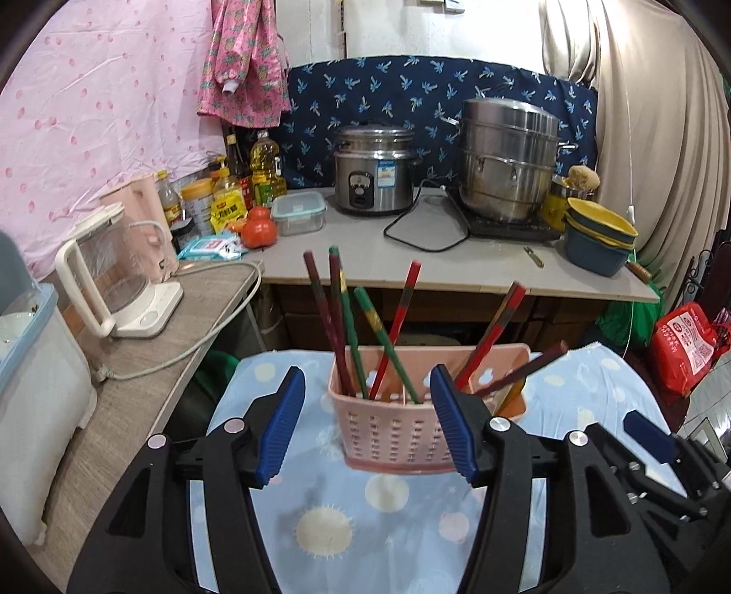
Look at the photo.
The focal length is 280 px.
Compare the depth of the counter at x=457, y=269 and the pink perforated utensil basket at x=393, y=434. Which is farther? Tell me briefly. The more distant is the counter.
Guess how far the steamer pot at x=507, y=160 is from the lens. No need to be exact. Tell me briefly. Its depth is about 55 cm.
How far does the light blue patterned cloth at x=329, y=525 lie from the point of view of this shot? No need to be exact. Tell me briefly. The light blue patterned cloth at x=329, y=525 sits about 23 cm away.
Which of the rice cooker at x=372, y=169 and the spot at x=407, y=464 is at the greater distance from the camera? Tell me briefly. The rice cooker at x=372, y=169 is farther.
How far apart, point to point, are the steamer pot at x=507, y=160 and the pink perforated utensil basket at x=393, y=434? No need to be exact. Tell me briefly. I get 63 cm.
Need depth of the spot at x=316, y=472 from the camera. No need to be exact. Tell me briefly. 28 cm from the camera.
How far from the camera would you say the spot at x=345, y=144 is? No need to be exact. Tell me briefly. About 69 cm.
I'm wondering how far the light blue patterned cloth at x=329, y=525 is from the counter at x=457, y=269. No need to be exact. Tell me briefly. Approximately 51 cm.
